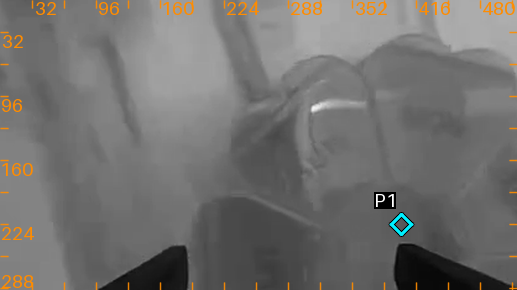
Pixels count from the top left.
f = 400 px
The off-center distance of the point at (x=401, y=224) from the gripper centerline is 3.5 centimetres right.
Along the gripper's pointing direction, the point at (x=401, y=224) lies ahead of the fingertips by 1.7 centimetres.
